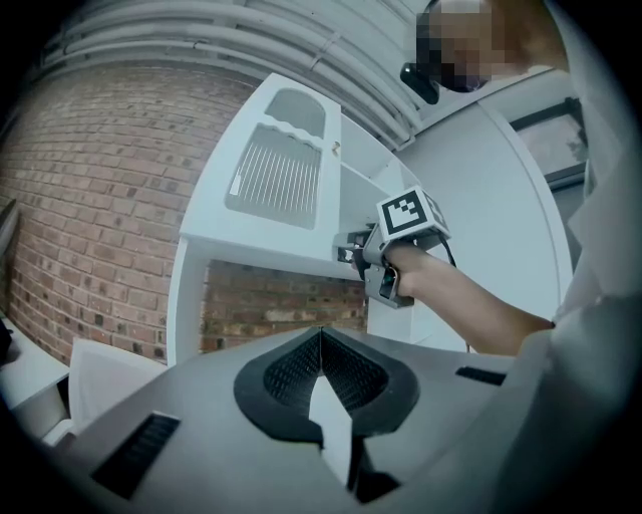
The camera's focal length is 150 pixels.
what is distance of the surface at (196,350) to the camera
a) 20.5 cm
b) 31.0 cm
b
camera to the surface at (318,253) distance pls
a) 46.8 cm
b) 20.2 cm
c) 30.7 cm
c
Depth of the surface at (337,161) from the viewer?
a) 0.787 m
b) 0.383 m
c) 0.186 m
b
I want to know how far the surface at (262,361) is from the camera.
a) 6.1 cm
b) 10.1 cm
a
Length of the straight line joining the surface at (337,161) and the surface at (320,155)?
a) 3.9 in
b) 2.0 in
b
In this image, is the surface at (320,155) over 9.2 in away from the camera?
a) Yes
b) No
a
